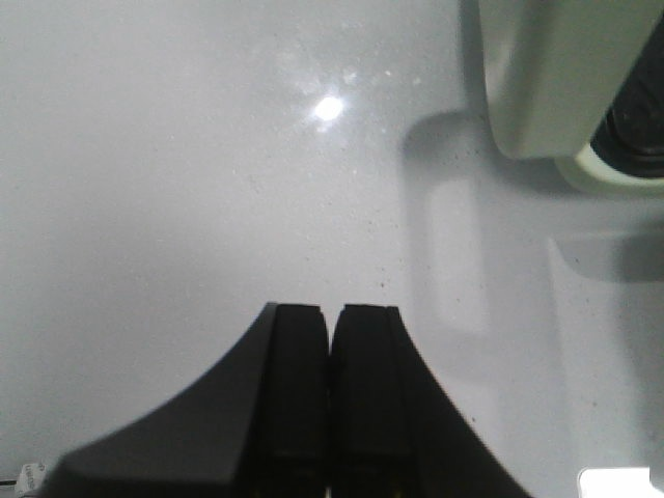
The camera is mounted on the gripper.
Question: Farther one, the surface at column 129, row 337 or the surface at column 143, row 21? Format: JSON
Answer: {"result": "surface at column 143, row 21"}

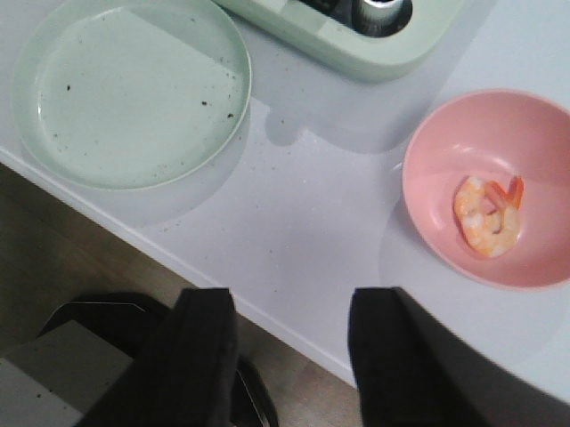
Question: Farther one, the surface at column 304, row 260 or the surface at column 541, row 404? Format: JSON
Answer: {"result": "surface at column 304, row 260"}

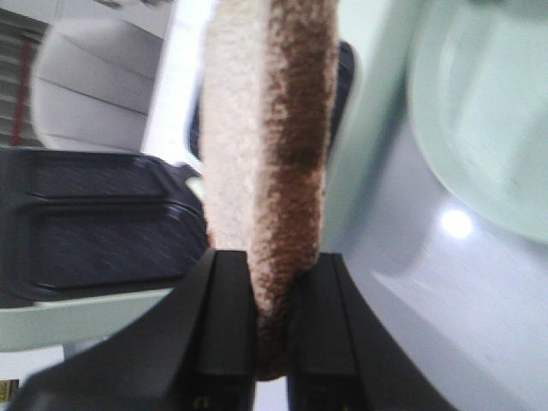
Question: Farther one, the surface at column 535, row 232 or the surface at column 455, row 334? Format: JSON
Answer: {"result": "surface at column 455, row 334"}

